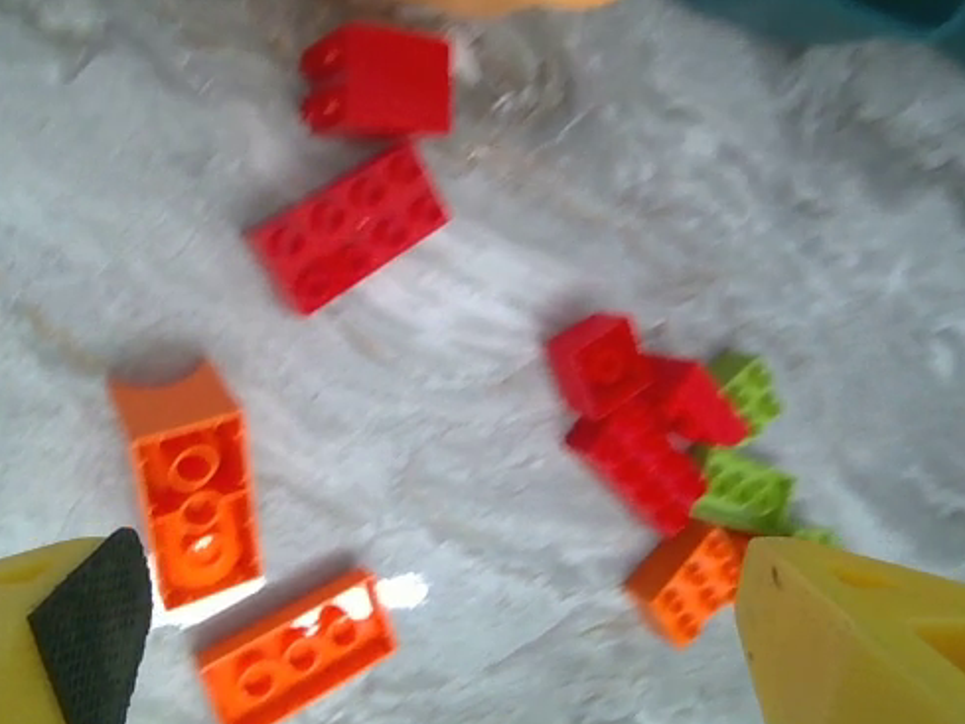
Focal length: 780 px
If a left-to-right scan line sweeps across the photo, does it pass the gripper before or after the orange lego at pixel <265, 673>?
After.
Which of the gripper's sides, right or left, faces the orange lego at pixel <265, 673> from the wrist camera's view?
Left.
